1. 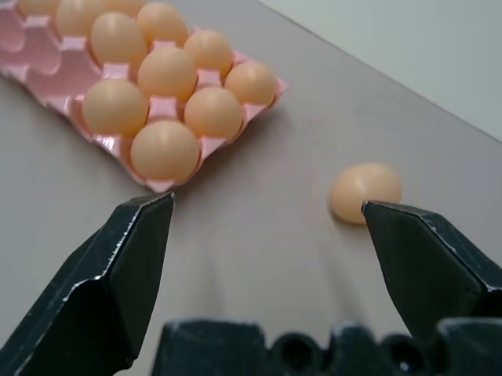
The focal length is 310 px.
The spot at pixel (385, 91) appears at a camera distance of 29 centimetres.
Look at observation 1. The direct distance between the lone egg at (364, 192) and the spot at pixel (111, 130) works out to 16 centimetres.
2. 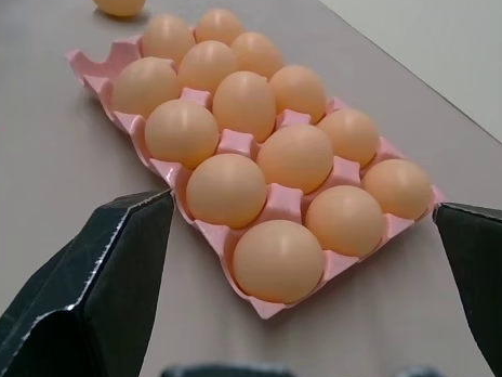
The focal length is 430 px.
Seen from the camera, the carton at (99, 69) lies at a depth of 29 centimetres.
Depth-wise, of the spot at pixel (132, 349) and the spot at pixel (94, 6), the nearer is the spot at pixel (132, 349).
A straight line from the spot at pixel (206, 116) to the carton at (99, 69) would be 10 centimetres long.
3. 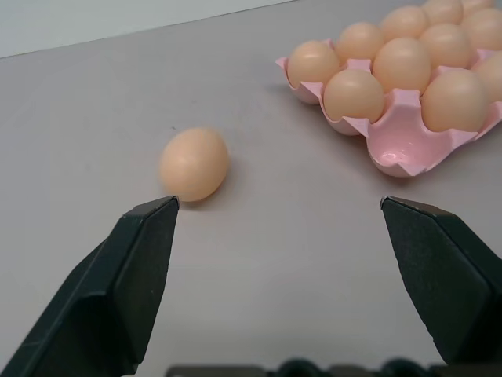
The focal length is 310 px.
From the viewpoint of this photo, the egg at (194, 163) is 17 centimetres away.
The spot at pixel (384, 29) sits 25 centimetres from the camera.
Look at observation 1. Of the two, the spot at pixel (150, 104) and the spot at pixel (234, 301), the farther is the spot at pixel (150, 104).
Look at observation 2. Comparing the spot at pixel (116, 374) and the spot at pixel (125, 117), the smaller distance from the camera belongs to the spot at pixel (116, 374).
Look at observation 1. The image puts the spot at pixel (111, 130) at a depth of 19 centimetres.
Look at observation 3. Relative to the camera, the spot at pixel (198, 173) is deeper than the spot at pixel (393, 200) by 7 centimetres.
